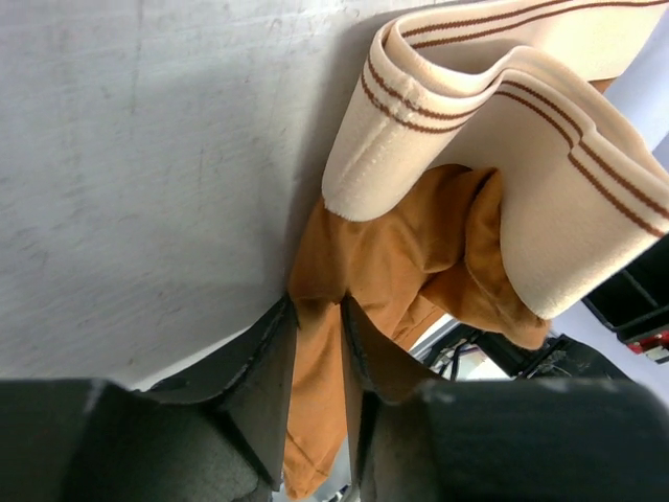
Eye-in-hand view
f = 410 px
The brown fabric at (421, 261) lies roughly 4.6 cm from the fingertips.
